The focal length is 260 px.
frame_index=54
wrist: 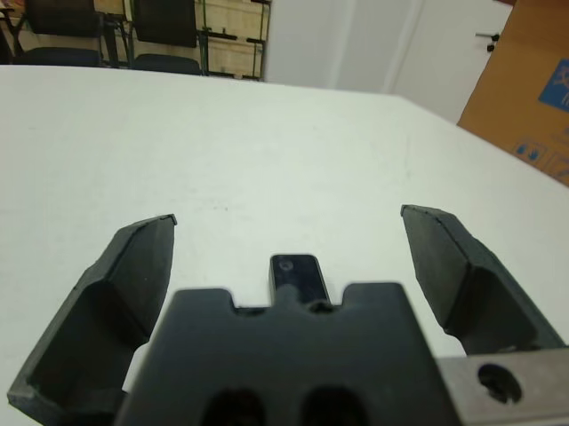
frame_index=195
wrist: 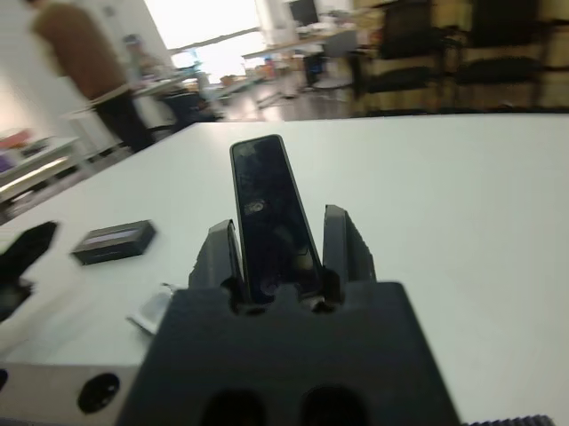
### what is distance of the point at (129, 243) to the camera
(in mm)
about 376 millimeters

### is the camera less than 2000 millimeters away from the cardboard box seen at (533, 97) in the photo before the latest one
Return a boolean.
true

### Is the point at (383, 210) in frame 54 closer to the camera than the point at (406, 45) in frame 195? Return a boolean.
true

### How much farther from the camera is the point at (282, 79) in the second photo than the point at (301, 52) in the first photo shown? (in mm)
1792 millimeters

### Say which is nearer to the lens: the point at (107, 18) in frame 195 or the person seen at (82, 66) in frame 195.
the person seen at (82, 66) in frame 195

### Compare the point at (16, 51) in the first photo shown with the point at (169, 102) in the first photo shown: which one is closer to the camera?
the point at (169, 102) in the first photo shown

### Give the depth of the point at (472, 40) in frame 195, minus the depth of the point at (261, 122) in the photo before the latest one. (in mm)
1520 millimeters

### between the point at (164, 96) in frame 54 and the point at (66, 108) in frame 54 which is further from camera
the point at (164, 96) in frame 54

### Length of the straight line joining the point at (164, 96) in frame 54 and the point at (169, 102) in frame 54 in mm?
about 24 millimeters

